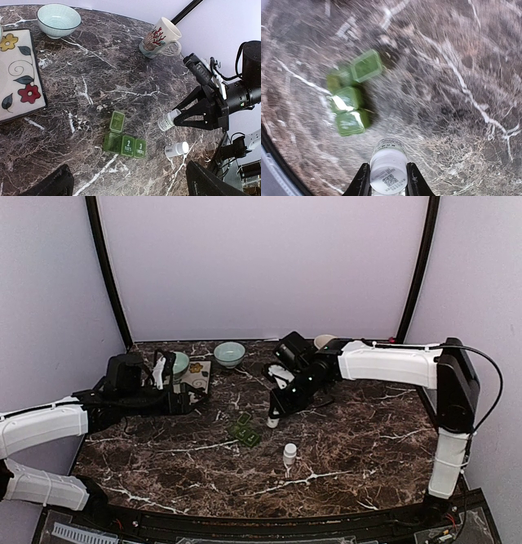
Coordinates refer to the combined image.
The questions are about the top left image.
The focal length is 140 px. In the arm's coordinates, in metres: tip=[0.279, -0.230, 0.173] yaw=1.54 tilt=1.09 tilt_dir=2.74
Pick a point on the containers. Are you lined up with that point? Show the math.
Containers: at (169, 120)
Spot straight below the gripper: (76, 172)
Error right in the picture ≈ 0.149 m
Error up in the picture ≈ 0.102 m
Picture right, in the arm's axes = (cos(yaw), sin(yaw)) = (cos(1.54), sin(1.54)) = (0.031, 1.000)
Picture up, in the arm's axes = (-sin(yaw), cos(yaw)) = (-1.000, 0.031)
Move = error right · picture right + error up · picture up = 0.149 · (0.031, 1.000) + 0.102 · (-1.000, 0.031) = (-0.097, 0.152) m
New position = tip + move = (0.279, -0.230) + (-0.097, 0.152) = (0.182, -0.078) m
Distance to move = √((-0.097)² + 0.152²) = 0.180 m
Lined up (within 0.02 m)? 0.180 ≥ 0.02, so no
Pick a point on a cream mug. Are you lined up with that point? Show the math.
Cream mug: at (159, 38)
Spot straight below the gripper: (76, 172)
Error right in the picture ≈ 0.165 m
Error up in the picture ≈ 0.375 m
Picture right, in the arm's axes = (cos(yaw), sin(yaw)) = (cos(1.54), sin(1.54)) = (0.031, 1.000)
Picture up, in the arm's axes = (-sin(yaw), cos(yaw)) = (-1.000, 0.031)
Move = error right · picture right + error up · picture up = 0.165 · (0.031, 1.000) + 0.375 · (-1.000, 0.031) = (-0.370, 0.177) m
New position = tip + move = (0.279, -0.230) + (-0.370, 0.177) = (-0.091, -0.053) m
Distance to move = √((-0.370)² + 0.177²) = 0.410 m
Lined up (within 0.02 m)? 0.410 ≥ 0.02, so no
